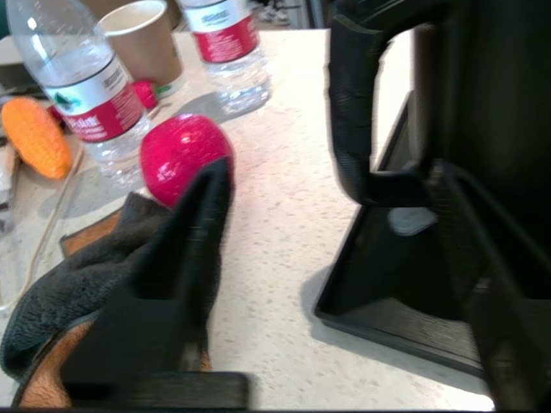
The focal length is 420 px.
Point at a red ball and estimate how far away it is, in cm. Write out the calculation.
Pixel: (182, 149)
Endpoints: (145, 183), (215, 124)
Span in pixels = √((215 - 145)² + (183 - 124)²) = 92 px
True span ≈ 7.4 cm
Distance = focal length × true span / span in pixels = 420 × 7.4 / 92 = 33.8 cm
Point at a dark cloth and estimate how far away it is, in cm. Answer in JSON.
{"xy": [77, 277], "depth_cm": 27.9}
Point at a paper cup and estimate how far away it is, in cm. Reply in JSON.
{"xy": [143, 39], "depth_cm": 45.7}
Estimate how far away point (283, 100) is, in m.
0.461
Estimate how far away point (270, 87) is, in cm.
47.1
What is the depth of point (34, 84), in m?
0.588
